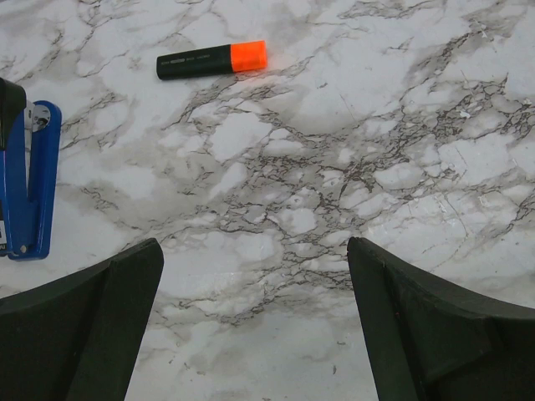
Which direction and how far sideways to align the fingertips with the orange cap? Left: 10 mm
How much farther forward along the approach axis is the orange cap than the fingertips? 215 mm
